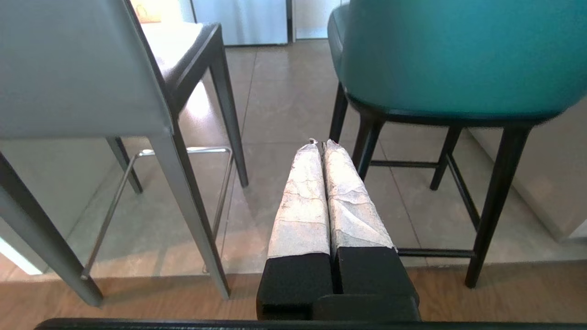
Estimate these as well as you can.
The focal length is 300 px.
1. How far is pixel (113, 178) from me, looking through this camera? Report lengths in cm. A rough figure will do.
Pixel (113, 178) sits about 118 centimetres away.
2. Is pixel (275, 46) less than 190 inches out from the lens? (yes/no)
Yes
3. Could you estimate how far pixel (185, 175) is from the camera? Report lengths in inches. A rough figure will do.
The camera is 20 inches from pixel (185, 175).
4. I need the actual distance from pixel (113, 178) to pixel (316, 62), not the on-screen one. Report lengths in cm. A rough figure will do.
About 138 centimetres apart.
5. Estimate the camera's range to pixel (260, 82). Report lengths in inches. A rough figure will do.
Maybe 70 inches.
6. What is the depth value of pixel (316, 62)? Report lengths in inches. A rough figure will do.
Close to 77 inches.
